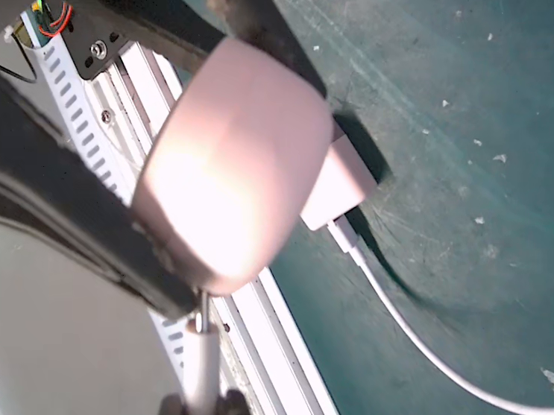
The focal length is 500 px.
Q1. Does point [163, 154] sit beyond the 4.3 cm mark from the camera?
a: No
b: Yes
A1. b

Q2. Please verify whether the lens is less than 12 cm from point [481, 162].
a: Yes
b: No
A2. b

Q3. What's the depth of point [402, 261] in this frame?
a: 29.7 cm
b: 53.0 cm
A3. a

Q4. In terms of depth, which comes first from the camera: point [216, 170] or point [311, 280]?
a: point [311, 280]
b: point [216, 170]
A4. b

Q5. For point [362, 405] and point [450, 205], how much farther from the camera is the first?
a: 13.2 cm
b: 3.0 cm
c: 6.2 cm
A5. c

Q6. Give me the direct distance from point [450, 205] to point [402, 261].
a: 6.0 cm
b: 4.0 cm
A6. b

